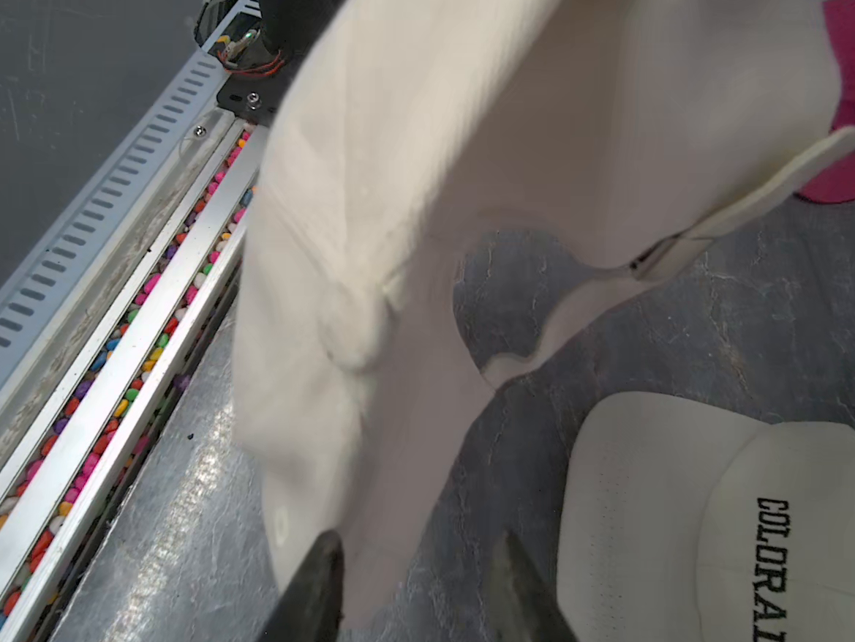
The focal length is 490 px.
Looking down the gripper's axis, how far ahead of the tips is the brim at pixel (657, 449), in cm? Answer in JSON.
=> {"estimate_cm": 17.5}
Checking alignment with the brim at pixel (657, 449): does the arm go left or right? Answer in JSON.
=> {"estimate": "right"}
